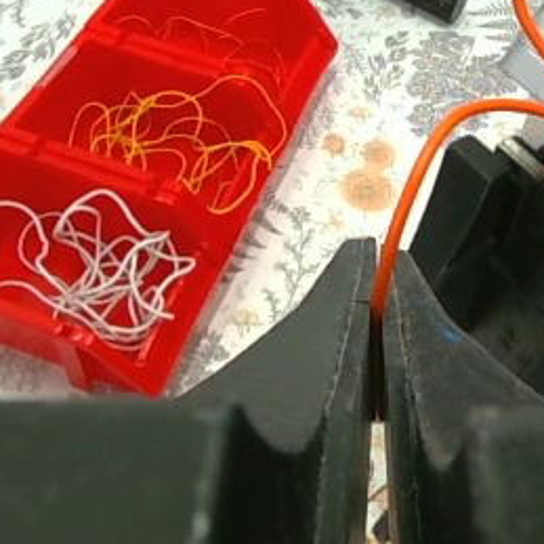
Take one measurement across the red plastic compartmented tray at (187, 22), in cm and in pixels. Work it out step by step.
Real size ≈ 18.2 cm
Edge pixels: (15, 107), (242, 226)
Size in the image = √((242 − 15)² + (226 − 107)²) = 256 px
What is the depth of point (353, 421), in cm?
7.8
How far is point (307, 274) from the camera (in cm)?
62.6
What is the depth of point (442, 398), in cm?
7.9
